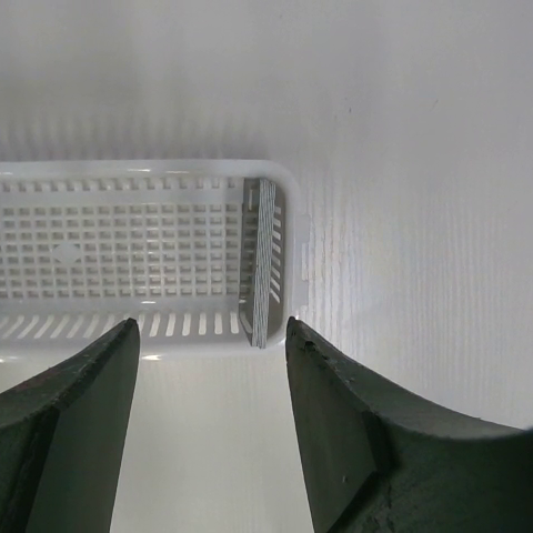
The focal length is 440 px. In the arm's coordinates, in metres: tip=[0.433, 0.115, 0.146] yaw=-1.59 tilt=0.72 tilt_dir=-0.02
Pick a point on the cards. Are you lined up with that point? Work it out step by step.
Cards: at (259, 261)
Going straight down, the gripper lands at: (214, 271)
Gap right in the image ≈ 0.028 m
Gap up in the image ≈ 0.007 m
Image right, in the arm's axes = (cos(yaw), sin(yaw)) = (cos(-1.59), sin(-1.59)) = (-0.019, -1.000)
Image up, in the arm's axes = (-sin(yaw), cos(yaw)) = (1.000, -0.019)
Move = gap right × image right + gap up × image up = 0.028 × (-0.019, -1.000) + 0.007 × (1.000, -0.019) = (0.006, -0.028) m
Target = tip + move = (0.433, 0.115) + (0.006, -0.028) = (0.439, 0.087) m
Length of the move = √(0.006² + (-0.028)²) = 0.029 m
Lined up (within 0.02 m)? 0.029 ≥ 0.02, so no
